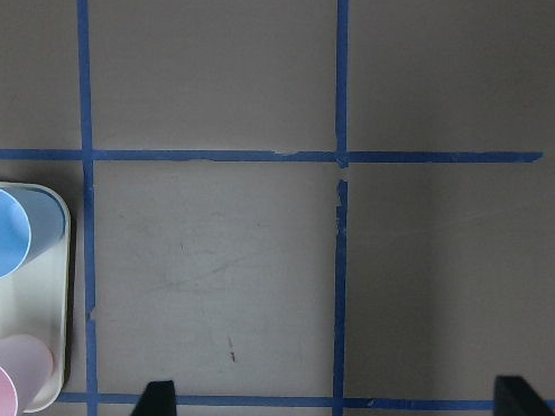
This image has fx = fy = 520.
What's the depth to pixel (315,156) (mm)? 484 mm.
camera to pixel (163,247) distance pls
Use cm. 50.1 cm.
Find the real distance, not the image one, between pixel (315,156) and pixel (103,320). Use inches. 10.2 in.
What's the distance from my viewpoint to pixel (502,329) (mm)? 492 mm.
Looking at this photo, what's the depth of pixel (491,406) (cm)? 50.0 cm.
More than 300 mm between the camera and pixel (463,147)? Yes.
